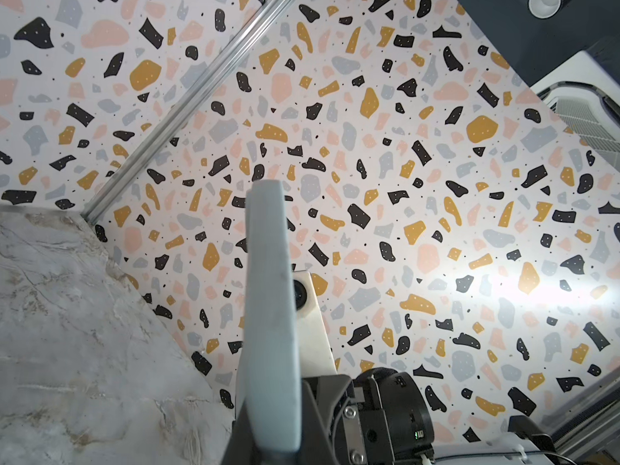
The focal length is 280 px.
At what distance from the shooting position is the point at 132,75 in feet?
1.607

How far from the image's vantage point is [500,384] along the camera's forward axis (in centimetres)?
65.3

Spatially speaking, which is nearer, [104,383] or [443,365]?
[104,383]

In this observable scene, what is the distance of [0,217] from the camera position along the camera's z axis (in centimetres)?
40.8

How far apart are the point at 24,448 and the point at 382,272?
2.103 feet

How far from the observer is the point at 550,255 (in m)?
0.675

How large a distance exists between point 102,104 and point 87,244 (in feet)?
0.883

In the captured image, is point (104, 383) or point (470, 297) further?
point (470, 297)

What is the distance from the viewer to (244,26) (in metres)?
0.622

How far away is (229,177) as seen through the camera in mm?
663

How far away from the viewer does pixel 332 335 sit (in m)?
0.660

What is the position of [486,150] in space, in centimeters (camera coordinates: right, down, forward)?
(38.5, -16.9, 69.1)

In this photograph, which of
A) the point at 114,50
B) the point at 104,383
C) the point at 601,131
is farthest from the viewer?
the point at 601,131

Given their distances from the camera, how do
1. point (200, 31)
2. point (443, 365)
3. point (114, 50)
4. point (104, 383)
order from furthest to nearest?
point (443, 365) → point (200, 31) → point (114, 50) → point (104, 383)

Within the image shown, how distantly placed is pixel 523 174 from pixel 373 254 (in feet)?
1.189

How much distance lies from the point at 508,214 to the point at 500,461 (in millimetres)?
516

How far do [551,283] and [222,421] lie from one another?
2.449ft

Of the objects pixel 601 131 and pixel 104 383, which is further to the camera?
pixel 601 131

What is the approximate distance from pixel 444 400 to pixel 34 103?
93.4 centimetres

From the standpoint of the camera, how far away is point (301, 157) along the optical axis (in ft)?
2.205

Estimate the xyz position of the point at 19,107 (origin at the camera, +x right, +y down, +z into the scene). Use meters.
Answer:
(-0.439, -0.177, 0.376)

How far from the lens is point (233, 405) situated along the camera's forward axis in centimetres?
64.2

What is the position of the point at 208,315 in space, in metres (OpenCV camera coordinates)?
(-0.251, 0.190, 0.653)
